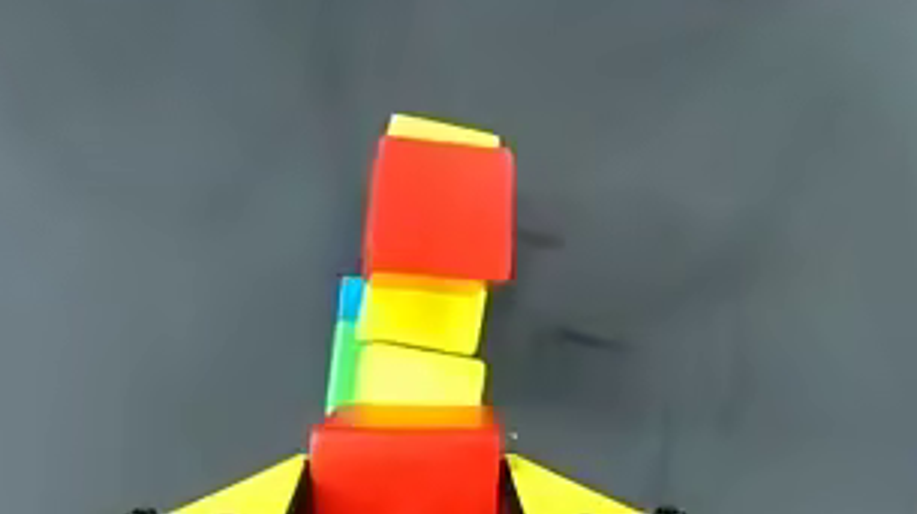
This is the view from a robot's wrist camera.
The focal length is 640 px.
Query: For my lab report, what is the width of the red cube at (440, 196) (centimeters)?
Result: Side to side, the width of the red cube at (440, 196) is about 3.1cm.
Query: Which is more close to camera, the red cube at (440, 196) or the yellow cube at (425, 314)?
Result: Between the yellow cube at (425, 314) and the red cube at (440, 196), the nearer to the camera turns out to be the red cube.
